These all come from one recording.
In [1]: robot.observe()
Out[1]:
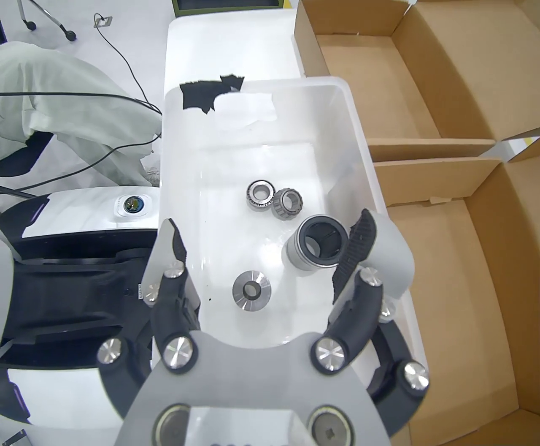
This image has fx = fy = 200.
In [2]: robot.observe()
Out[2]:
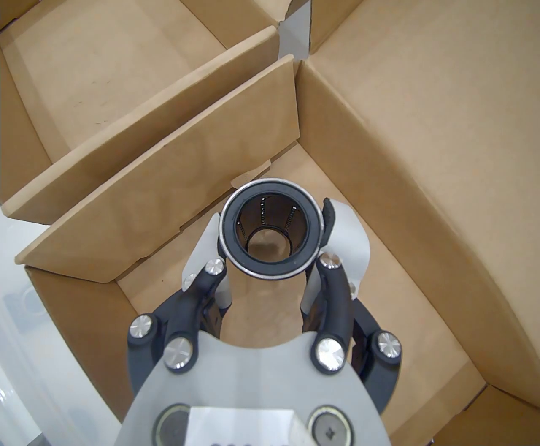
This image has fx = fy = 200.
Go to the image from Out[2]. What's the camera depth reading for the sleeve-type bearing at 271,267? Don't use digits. four inches
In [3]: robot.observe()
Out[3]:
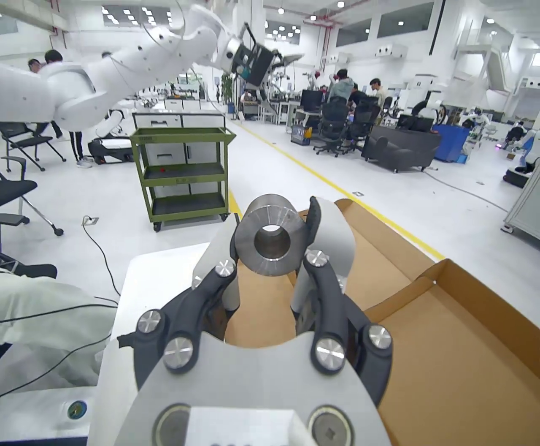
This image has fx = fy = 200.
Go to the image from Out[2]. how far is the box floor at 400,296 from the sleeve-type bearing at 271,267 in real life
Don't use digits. six inches
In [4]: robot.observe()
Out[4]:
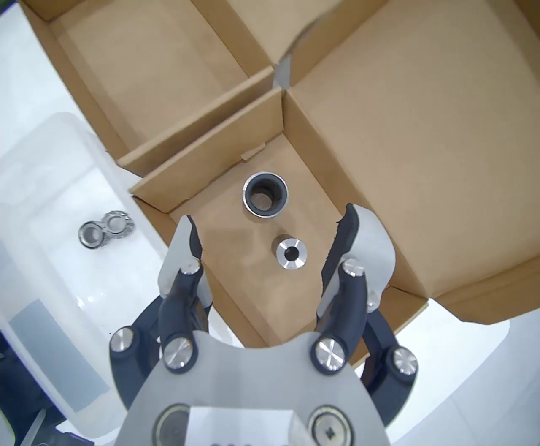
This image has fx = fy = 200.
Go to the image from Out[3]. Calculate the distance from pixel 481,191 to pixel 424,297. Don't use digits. one hundred fifty-seven inches
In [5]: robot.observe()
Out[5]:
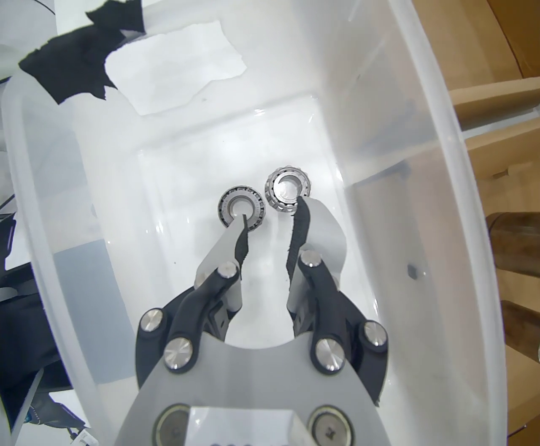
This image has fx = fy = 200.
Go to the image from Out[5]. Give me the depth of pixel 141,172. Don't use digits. seven inches
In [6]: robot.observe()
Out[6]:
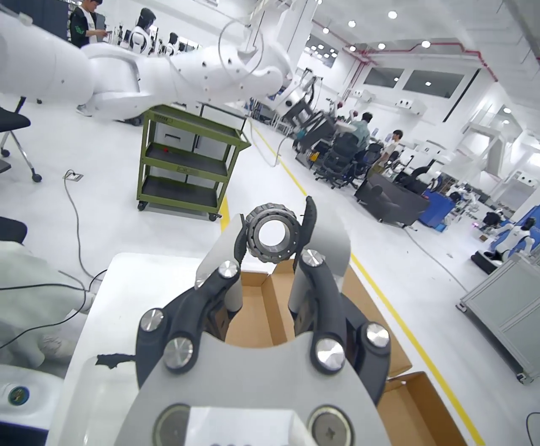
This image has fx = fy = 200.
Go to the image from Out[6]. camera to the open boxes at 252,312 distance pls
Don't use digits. twenty-three inches
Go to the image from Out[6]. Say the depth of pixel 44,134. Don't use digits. seventy-eight inches
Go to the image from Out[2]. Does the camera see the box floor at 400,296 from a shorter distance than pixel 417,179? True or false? false
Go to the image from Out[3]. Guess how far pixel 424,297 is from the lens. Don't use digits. thirteen inches
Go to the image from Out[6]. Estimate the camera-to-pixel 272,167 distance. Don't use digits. one hundred forty-two inches
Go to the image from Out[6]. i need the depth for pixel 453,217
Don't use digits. one hundred eighty-three inches
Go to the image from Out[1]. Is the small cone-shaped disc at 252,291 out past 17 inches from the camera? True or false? false
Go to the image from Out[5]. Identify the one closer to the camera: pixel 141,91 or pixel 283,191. pixel 141,91
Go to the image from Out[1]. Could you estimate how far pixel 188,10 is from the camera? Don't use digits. forty-five inches
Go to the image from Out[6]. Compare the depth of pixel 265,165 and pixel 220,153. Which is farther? pixel 265,165
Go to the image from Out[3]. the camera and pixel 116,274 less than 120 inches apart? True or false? true
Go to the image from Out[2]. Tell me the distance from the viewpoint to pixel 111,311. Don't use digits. six inches
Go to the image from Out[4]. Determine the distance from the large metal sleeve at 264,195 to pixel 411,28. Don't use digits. nine inches
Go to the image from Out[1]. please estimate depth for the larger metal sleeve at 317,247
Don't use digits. nine inches
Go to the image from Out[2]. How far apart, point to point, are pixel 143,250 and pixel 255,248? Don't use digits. four inches
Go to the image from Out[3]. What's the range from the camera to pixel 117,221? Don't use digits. seventy-two inches
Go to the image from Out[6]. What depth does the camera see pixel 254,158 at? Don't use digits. one hundred forty-four inches
